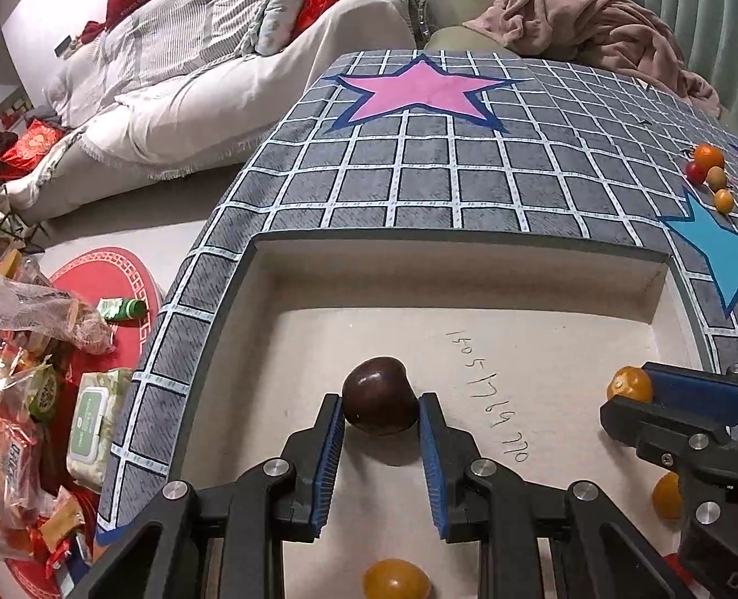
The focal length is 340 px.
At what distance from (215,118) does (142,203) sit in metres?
0.740

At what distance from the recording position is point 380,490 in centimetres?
11.1

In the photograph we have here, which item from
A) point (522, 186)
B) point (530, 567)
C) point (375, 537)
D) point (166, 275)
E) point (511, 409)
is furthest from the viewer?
point (166, 275)

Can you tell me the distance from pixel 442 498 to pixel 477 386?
6.6 centimetres

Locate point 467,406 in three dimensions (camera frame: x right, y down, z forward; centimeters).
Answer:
(3.9, 4.2, 12.4)

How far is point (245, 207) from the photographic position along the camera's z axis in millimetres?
215

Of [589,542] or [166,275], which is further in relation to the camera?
[166,275]

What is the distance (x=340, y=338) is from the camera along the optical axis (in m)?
0.150

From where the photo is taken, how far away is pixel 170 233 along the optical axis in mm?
1137

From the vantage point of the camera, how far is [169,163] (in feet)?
3.234

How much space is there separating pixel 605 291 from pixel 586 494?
0.113 metres

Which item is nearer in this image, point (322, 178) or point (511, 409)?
point (511, 409)

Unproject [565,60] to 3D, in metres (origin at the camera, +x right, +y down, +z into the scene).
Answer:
(0.488, -0.624, 0.593)

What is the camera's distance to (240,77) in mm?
765

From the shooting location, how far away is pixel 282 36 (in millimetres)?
750

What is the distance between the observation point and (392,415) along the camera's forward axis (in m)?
0.109

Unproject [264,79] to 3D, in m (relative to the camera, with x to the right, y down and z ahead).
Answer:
(-0.286, -0.594, 0.740)

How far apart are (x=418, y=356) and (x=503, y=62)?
1.444ft

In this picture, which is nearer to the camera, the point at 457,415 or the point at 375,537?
the point at 375,537

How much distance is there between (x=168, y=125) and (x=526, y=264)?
116.5 centimetres

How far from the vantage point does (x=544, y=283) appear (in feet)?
0.462

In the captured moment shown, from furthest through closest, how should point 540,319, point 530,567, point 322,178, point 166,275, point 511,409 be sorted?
point 166,275, point 322,178, point 540,319, point 511,409, point 530,567

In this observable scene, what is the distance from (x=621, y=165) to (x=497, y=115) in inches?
4.72
